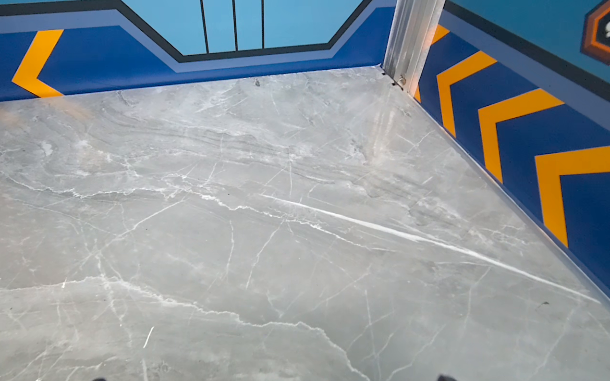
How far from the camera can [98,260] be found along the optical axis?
20.3 cm

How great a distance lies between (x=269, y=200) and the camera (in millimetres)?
258

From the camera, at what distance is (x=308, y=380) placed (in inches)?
6.60

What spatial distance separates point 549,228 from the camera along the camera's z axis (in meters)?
0.324

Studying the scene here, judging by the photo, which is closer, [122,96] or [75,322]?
[75,322]

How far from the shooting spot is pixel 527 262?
23.8 centimetres

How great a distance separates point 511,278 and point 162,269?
0.763 ft

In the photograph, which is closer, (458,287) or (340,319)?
(340,319)

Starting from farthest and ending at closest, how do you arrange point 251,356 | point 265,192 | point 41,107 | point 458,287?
point 41,107
point 265,192
point 458,287
point 251,356

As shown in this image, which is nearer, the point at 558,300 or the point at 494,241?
the point at 558,300

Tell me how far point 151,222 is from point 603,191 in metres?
0.352

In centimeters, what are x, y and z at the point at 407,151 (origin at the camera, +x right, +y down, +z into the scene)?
(9.4, -3.3, 31.9)

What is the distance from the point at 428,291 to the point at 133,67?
15.81 inches

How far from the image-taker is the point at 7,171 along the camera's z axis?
25.6cm

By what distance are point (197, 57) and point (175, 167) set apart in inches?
7.74

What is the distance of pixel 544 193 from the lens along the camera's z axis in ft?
1.070

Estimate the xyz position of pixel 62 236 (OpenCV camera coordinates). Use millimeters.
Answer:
(-175, 31, 214)

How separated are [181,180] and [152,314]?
114 millimetres

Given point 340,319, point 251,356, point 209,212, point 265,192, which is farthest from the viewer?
point 265,192

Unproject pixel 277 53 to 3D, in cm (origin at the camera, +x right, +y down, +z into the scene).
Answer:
(-4.0, -17.2, 44.3)

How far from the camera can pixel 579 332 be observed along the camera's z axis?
0.670ft

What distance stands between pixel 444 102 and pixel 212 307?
381mm

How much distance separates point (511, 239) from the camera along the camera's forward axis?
0.251m
